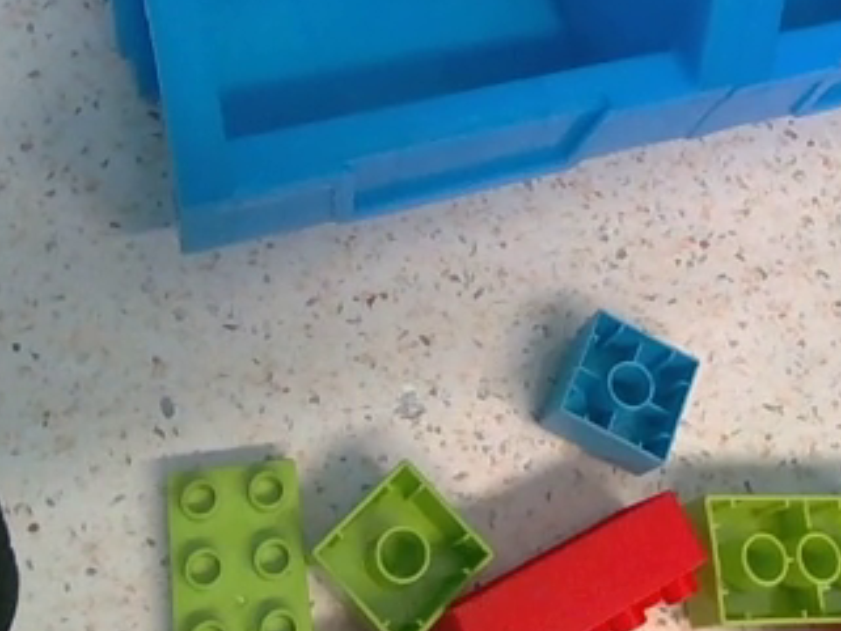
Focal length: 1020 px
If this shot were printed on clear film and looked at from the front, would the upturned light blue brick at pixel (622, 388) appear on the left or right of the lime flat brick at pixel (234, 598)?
right

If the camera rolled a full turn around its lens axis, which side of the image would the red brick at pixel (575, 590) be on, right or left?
right

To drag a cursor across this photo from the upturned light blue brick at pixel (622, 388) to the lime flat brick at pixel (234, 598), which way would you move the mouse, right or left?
left

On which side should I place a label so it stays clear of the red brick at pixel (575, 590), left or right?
left

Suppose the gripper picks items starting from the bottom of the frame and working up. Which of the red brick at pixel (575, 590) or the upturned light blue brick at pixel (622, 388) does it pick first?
the red brick

